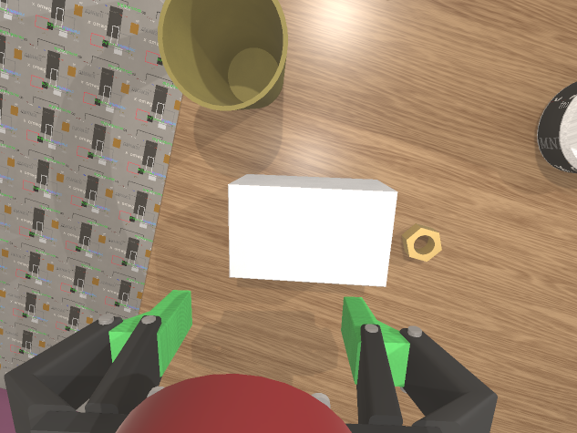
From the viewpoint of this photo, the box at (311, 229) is twenty-four centimetres away.
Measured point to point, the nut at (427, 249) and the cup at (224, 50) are twenty-seven centimetres apart.
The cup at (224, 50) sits twenty-six centimetres from the camera.
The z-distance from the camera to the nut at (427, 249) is thirty-one centimetres.
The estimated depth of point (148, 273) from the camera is thirty-five centimetres.
